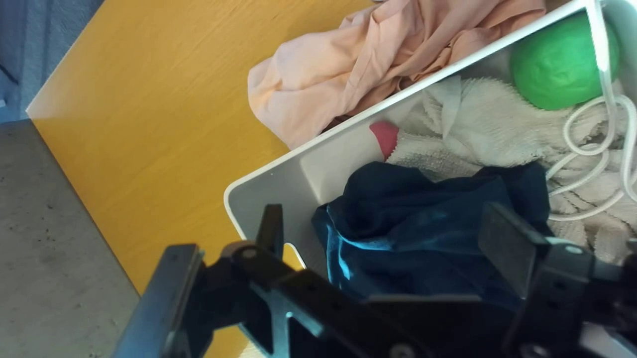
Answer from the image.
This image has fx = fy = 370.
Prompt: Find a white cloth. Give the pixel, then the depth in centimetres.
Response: (487, 125), 35.6 cm

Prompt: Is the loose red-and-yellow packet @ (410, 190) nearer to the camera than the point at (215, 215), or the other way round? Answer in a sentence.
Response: I can't find the loose red-and-yellow packet in this picture.

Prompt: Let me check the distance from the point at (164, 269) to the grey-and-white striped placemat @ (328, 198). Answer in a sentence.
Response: I don't see the grey-and-white striped placemat anywhere in the frame.

